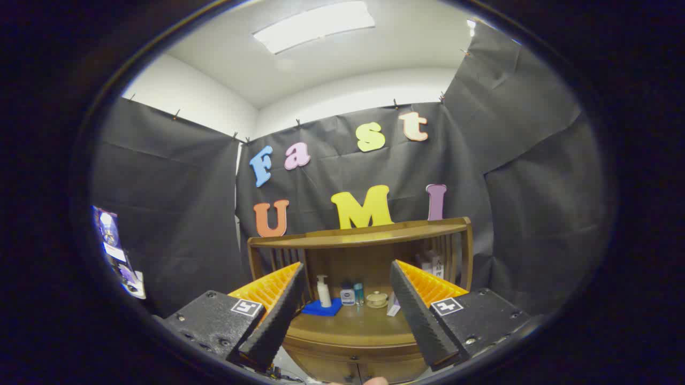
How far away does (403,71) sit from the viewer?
5.064ft

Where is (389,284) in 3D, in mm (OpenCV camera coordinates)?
(173, 425, 605)

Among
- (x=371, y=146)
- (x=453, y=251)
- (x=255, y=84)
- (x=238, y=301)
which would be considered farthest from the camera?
(x=255, y=84)

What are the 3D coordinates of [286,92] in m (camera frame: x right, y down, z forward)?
(-0.910, -1.746, 2.012)

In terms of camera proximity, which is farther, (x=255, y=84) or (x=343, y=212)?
(x=255, y=84)

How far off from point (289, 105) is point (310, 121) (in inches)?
44.46

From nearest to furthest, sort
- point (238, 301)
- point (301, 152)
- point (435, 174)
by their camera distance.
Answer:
point (238, 301), point (435, 174), point (301, 152)

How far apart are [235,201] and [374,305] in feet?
4.228

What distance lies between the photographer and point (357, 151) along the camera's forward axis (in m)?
1.091

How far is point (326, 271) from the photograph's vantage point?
67.3 cm

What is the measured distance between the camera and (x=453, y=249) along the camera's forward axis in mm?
377

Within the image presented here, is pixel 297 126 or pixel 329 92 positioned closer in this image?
pixel 297 126

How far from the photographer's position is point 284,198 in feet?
3.695

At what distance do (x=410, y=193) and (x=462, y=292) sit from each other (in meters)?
0.920

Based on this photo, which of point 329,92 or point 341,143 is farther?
point 329,92

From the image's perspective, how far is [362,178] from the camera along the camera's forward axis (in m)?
1.038

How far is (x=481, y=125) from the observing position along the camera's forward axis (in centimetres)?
65.3

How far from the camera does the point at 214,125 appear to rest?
1.473m

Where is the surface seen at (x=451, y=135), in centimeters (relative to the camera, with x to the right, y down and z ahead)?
(70.2, -45.8, 94.2)

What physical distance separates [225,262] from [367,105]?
1.769 metres

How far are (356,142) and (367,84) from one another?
1.232 m

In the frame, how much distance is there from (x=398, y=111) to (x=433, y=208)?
2.744 ft

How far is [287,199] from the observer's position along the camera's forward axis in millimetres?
1119
